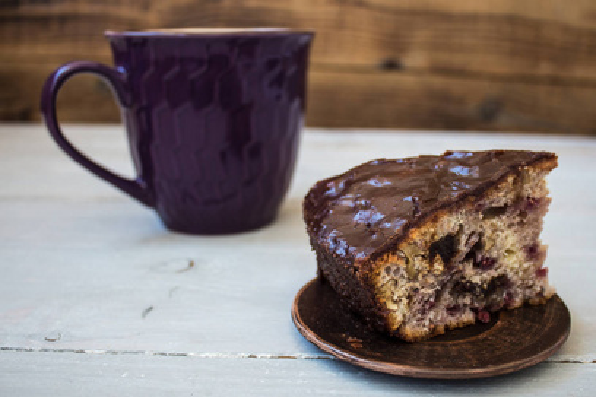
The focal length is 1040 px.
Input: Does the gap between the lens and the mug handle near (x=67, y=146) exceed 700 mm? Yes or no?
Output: No
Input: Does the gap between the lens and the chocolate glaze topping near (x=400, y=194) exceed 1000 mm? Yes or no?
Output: No
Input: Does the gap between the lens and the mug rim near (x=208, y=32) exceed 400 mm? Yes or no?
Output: Yes
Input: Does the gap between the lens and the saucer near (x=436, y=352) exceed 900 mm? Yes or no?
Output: No
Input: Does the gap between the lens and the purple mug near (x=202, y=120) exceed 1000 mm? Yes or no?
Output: No
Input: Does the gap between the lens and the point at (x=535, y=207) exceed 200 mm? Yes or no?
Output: Yes
